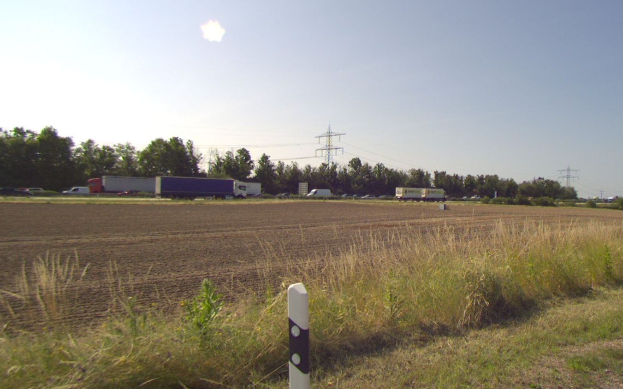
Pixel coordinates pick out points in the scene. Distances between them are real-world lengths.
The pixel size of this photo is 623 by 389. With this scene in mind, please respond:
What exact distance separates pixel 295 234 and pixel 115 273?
13115mm

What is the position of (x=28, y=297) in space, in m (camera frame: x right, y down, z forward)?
(-5.80, 2.05, 10.05)

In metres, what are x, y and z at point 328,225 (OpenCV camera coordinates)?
(1.17, 1.97, 30.19)

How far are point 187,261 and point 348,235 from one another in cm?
1017

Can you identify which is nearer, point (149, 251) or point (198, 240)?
point (149, 251)

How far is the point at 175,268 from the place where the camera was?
553 inches

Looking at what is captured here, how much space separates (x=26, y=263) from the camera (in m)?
14.7

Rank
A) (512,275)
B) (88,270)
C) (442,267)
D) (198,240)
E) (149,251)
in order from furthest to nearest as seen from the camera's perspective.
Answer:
(198,240) → (149,251) → (88,270) → (512,275) → (442,267)

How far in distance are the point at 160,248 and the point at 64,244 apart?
176 inches

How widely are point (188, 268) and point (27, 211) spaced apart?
4251cm

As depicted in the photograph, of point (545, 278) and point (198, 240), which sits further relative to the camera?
point (198, 240)

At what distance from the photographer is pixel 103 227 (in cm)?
3043

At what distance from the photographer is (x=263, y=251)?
59.1 feet

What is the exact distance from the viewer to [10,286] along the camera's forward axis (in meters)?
11.3

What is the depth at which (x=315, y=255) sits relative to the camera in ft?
54.9

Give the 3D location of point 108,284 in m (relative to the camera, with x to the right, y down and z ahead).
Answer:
(-4.83, 2.07, 11.51)

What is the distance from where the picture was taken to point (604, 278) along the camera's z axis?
29.5 feet

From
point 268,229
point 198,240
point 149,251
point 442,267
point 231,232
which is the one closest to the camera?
point 442,267

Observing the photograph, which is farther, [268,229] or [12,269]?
[268,229]

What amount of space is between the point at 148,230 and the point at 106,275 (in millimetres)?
15371

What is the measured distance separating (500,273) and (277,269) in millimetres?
7432

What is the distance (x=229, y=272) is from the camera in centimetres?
1331

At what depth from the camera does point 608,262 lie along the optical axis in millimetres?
9114
